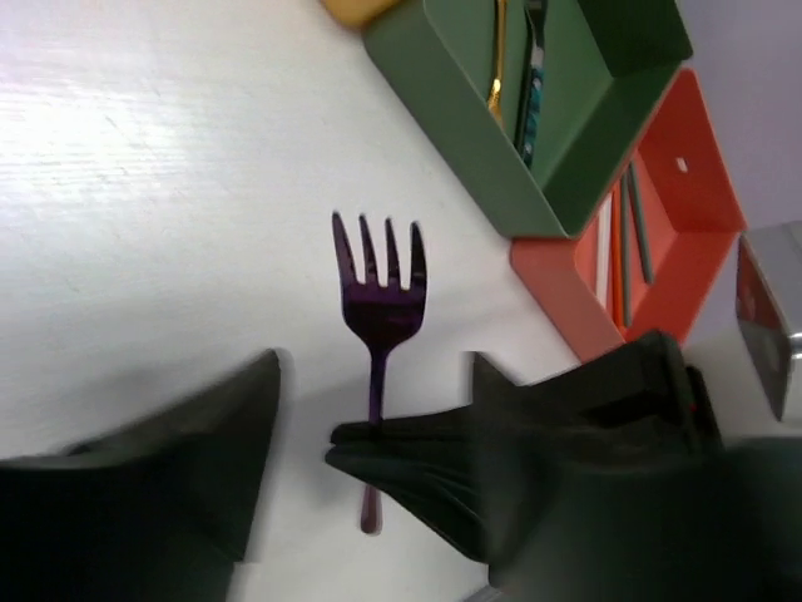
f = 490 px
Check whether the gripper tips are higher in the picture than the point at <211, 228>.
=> No
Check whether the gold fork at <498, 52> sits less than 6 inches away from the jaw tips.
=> No
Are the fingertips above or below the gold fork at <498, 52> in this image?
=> Below
